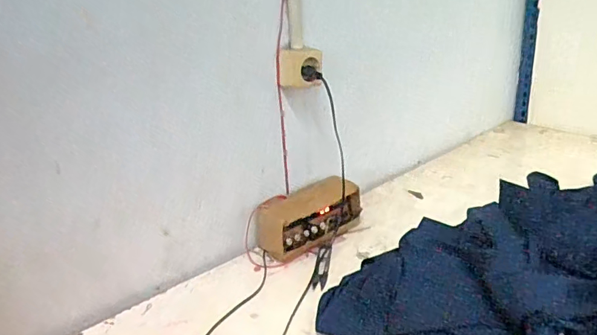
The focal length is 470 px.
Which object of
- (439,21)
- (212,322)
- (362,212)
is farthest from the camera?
(439,21)

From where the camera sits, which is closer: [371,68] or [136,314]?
[136,314]

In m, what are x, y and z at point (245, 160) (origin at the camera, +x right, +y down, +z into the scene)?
(-0.086, -0.012, 0.753)

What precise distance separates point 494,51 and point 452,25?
18.1 centimetres

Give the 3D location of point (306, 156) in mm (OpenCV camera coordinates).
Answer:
(13, -20, 831)

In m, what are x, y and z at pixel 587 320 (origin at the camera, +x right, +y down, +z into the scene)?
(0.313, 0.166, 0.514)

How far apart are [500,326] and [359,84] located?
48.6cm

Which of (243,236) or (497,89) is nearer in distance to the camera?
(243,236)

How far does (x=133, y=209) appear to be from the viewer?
657 millimetres

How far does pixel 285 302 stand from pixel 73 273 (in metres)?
0.295

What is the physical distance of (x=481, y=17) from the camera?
1.071 metres

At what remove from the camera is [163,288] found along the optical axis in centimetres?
71.6

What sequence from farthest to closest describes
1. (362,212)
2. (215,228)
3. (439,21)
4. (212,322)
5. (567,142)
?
(567,142) > (439,21) > (362,212) > (215,228) > (212,322)

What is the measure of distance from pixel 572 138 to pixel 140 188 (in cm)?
97.5

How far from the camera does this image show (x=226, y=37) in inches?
27.08

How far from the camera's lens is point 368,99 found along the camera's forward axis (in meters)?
0.899

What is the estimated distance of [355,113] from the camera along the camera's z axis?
887 mm

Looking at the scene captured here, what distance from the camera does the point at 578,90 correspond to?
1.136 meters

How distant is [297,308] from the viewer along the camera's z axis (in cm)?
65.6

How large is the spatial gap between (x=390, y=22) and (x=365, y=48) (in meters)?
0.084

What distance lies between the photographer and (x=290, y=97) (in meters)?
0.785

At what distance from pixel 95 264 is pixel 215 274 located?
17.9cm
